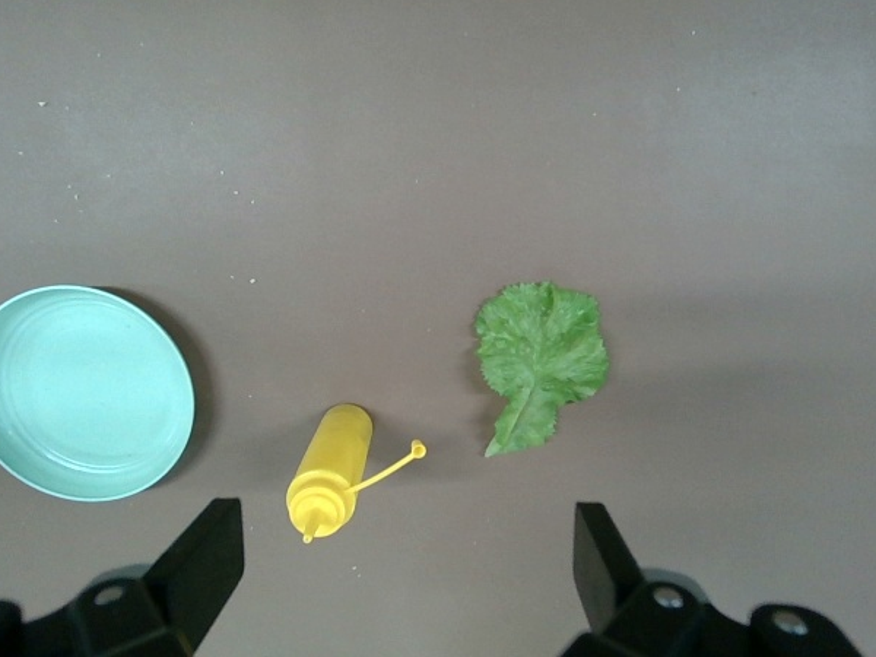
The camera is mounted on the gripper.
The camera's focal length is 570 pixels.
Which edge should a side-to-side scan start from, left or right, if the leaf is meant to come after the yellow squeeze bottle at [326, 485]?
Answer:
left
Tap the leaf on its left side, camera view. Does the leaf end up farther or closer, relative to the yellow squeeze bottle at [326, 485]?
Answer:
farther
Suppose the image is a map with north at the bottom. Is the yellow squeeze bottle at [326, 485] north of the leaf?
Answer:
yes
